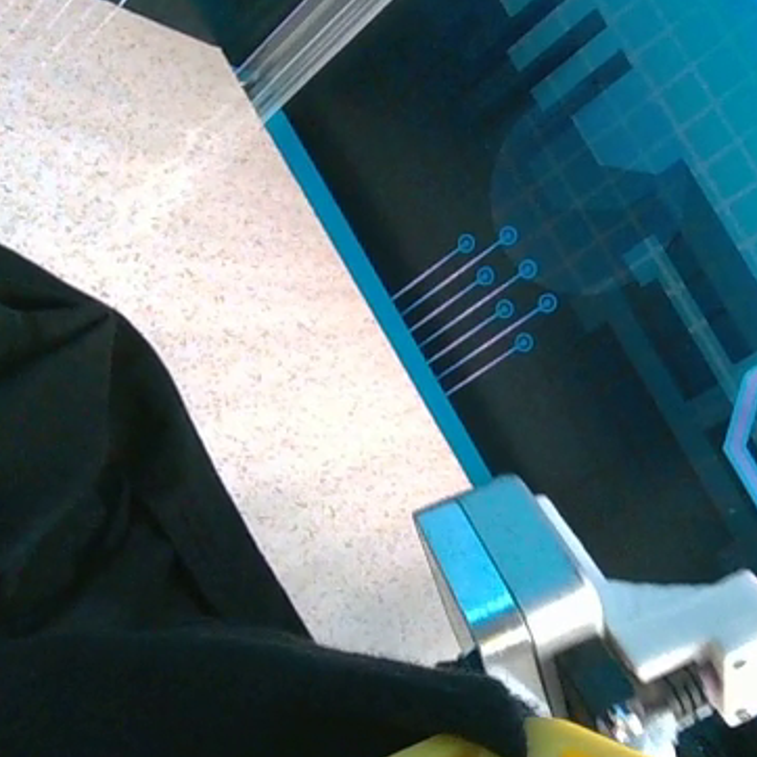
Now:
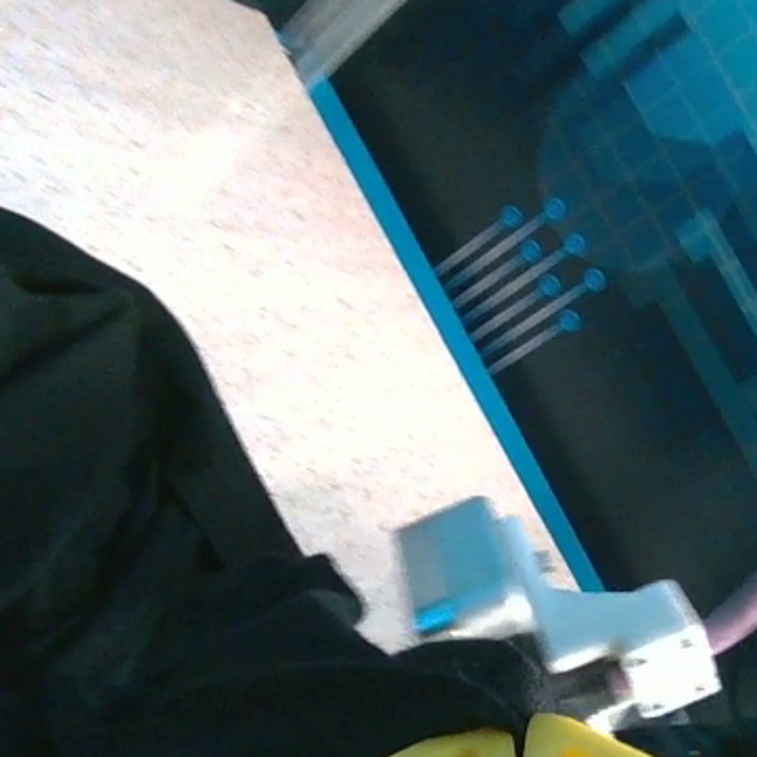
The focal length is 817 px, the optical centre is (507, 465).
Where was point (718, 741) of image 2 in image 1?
moved
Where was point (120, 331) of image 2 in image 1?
[93, 343]
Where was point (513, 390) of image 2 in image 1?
[469, 411]
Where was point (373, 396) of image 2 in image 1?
[335, 417]
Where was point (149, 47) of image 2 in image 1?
[110, 80]
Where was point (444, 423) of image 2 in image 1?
[405, 443]
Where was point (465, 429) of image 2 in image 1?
[425, 449]
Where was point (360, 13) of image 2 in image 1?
[315, 49]
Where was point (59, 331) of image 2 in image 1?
[39, 351]
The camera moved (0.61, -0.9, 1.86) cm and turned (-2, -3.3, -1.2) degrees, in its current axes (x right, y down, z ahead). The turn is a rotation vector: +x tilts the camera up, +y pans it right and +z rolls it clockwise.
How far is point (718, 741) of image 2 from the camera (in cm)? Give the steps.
Match in image 1: it moved, so can't triangulate
Depth by eye ≈ 21.2 cm
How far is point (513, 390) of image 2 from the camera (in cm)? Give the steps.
Match in image 1: (469, 411)
Lens distortion: small
With the camera's turn undone = (469, 411) rotated by (2, 3.3, 1.2) degrees = (517, 382)
Shift in y = 382 - 390 = -8 px, too small to triangulate
Depth by eye ≈ 78.2 cm
